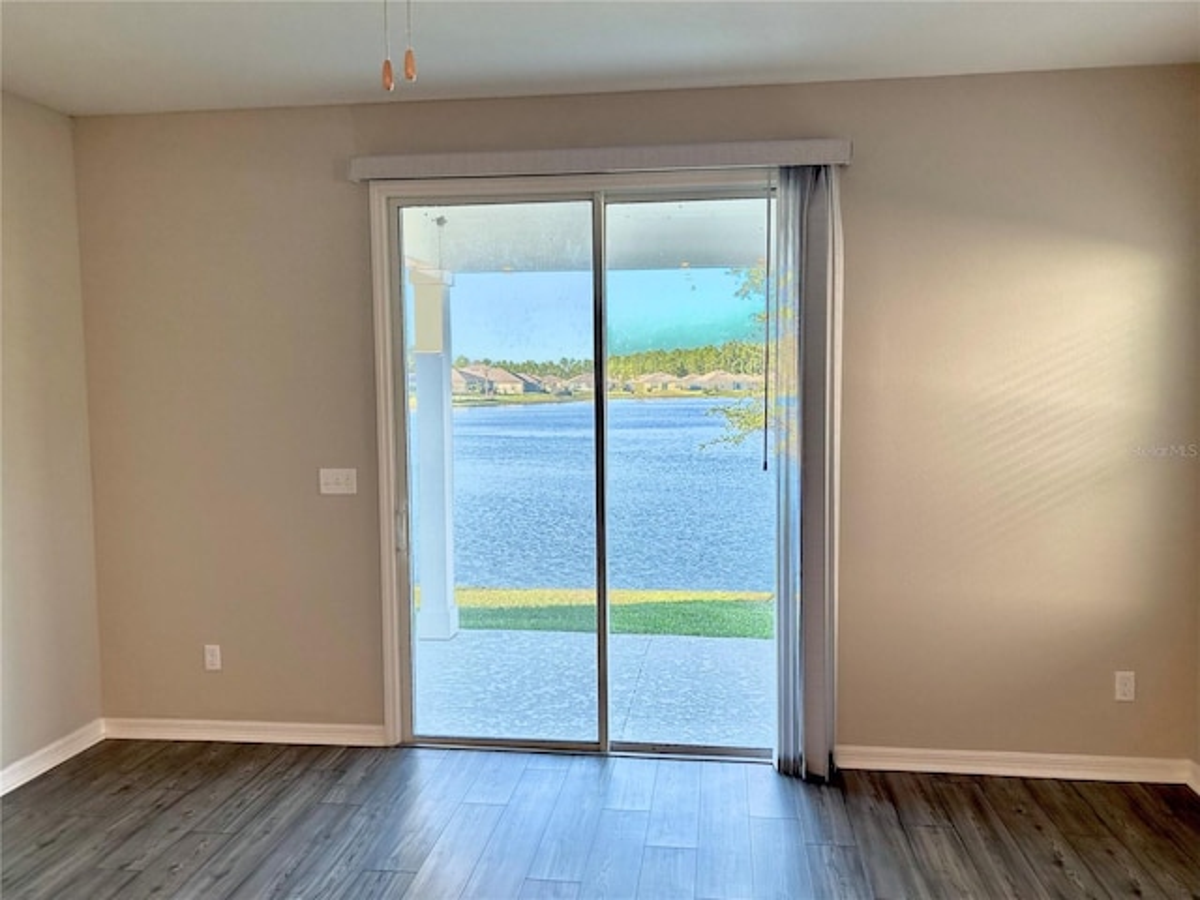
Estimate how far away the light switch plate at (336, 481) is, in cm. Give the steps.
Edge pixels: (319, 482), (357, 482)
Actual size ~ 16.0 cm
Size in the image = 357 - 319 = 38 px
Focal length ~ 820 px
Depth = focal length * actual size / size in the image = 820 * 16.0 / 38 = 345.3 cm
